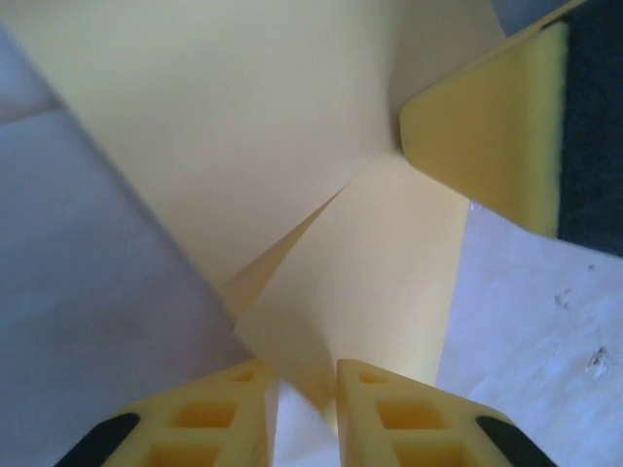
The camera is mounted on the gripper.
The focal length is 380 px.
What distance separates pixel (x=249, y=155) from the folded yellow paper at (x=243, y=146)? Give it in centimetres. 0.2 cm
Identify the one closer to the camera: the folded yellow paper at (x=243, y=146) or pixel (x=523, y=96). Pixel (x=523, y=96)
Depth to pixel (x=225, y=17), please. Give it in centimetres. 7.7 cm
Can you tell how far pixel (x=37, y=93) is from the camera? Give it in centimetres. 7.0 cm
Looking at this photo, would you say pixel (x=249, y=155) is nearer to the camera than pixel (x=605, y=293)? Yes
